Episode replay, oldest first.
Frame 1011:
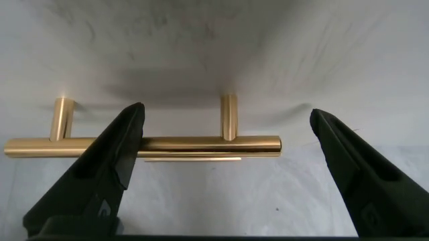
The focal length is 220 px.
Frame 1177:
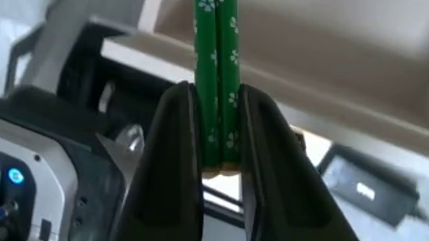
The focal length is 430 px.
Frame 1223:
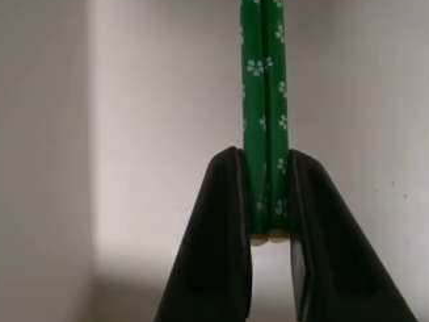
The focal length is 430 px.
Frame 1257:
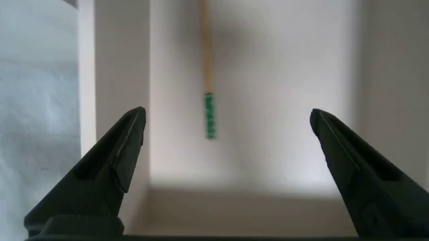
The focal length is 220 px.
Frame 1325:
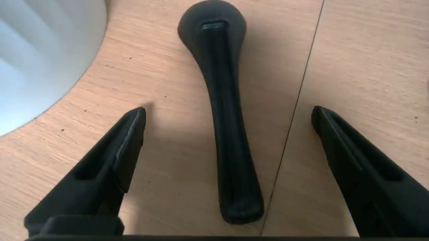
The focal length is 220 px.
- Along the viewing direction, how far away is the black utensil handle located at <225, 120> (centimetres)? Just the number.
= 11.3
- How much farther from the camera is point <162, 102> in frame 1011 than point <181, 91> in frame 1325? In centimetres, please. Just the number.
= 2.0
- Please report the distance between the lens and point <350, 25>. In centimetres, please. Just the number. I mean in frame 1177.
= 55.8
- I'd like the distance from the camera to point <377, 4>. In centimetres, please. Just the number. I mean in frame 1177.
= 54.3
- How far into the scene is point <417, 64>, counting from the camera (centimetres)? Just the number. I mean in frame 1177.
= 55.5
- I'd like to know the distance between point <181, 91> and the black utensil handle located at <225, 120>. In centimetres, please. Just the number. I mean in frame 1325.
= 3.5
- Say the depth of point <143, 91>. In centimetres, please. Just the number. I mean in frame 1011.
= 13.3
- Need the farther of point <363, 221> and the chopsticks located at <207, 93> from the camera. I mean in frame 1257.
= chopsticks located at <207, 93>
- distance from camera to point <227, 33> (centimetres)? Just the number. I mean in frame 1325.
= 12.6
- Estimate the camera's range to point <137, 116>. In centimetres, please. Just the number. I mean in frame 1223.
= 23.4
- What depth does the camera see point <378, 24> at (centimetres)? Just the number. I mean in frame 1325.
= 14.0
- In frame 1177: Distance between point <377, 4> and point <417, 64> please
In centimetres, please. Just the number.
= 9.2
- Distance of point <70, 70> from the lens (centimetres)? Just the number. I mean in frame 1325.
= 13.7
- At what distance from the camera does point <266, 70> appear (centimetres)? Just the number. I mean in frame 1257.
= 32.8
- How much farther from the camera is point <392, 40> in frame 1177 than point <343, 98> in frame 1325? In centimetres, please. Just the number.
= 43.1
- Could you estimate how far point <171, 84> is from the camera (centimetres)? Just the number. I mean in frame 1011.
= 12.5
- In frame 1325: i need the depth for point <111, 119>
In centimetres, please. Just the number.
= 12.6
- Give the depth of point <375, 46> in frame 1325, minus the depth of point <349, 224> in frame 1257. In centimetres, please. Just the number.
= -19.9
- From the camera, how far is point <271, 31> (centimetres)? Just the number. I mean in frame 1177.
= 58.1
